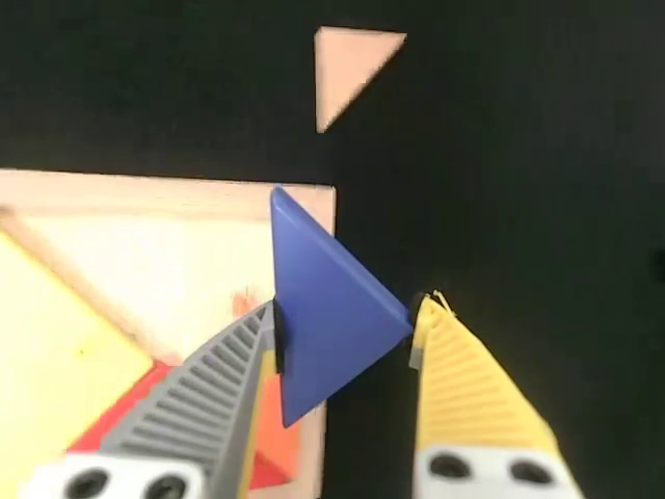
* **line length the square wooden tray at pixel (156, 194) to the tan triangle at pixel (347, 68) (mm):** 84
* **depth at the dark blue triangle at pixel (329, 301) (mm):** 120
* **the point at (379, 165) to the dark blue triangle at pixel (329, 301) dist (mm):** 86
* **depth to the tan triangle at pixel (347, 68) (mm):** 179
